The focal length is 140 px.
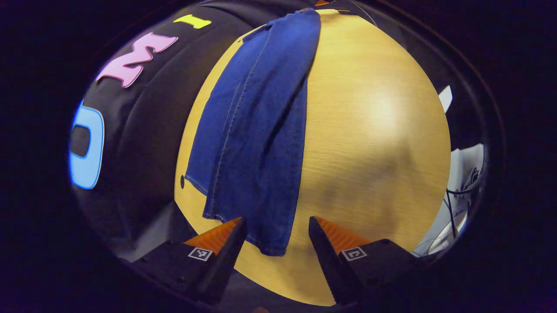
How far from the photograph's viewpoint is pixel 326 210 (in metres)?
0.14

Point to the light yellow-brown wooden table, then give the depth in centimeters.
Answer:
(374, 130), 12.1 centimeters

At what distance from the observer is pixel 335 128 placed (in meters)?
0.15

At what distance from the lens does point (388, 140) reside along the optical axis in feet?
0.36

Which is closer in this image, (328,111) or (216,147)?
(328,111)

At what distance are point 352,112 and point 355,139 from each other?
3.7 centimetres

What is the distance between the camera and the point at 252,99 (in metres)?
0.23

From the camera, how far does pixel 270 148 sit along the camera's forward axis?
0.630ft

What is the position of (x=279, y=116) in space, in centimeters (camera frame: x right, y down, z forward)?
(0.2, -6.8, 18.8)

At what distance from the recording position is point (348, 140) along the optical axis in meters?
0.14

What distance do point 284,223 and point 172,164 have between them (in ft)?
1.79

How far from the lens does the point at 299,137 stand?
0.563 ft

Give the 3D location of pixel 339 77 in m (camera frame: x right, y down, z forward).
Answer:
(0.085, -0.128, 0.147)

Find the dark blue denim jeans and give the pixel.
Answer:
[256,130]

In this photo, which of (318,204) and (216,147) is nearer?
(318,204)

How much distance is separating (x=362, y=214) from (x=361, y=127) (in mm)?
107

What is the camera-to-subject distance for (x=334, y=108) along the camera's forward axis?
0.491 ft

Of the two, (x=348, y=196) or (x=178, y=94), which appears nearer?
(x=348, y=196)

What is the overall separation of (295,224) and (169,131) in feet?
1.87
